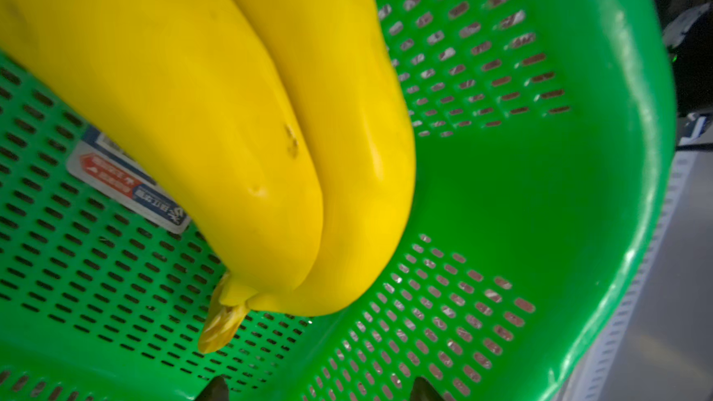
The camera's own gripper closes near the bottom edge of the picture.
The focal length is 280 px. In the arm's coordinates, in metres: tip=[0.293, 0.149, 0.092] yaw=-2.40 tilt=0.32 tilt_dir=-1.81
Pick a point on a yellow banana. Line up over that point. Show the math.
Yellow banana: pixel (151, 56)
Going straight down, the gripper lands at: (283, 279)
Error right in the picture ≈ -0.036 m
Error up in the picture ≈ 0.090 m
Picture right, in the arm's axes = (cos(yaw), sin(yaw)) = (cos(-2.40), sin(-2.40)) = (-0.737, -0.675)
Picture up, in the arm's axes = (-sin(yaw), cos(yaw)) = (0.675, -0.737)
Move = error right × picture right + error up × picture up = -0.036 × (-0.737, -0.675) + 0.090 × (0.675, -0.737) = (0.087, -0.042) m
Target = tip + move = (0.293, 0.149) + (0.087, -0.042) = (0.380, 0.107) m
Length of the move = √(0.087² + (-0.042)²) = 0.097 m
Lined up before the move (within 0.02 m)? 0.097 ≥ 0.02, so no
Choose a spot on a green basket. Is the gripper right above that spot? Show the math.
Green basket: pixel (69, 367)
Going straight down, the gripper lands at: (283, 279)
Error right in the picture ≈ -0.115 m
Error up in the picture ≈ -0.031 m
Picture right, in the arm's axes = (cos(yaw), sin(yaw)) = (cos(-2.40), sin(-2.40)) = (-0.737, -0.675)
Picture up, in the arm's axes = (-sin(yaw), cos(yaw)) = (0.675, -0.737)
Move = error right × picture right + error up × picture up = -0.115 × (-0.737, -0.675) + (-0.031) × (0.675, -0.737) = (0.064, 0.100) m
Target = tip + move = (0.293, 0.149) + (0.064, 0.100) = (0.357, 0.249) m
Length of the move = √(0.064² + 0.100²) = 0.119 m
Lined up (within 0.02 m)? 0.119 ≥ 0.02, so no
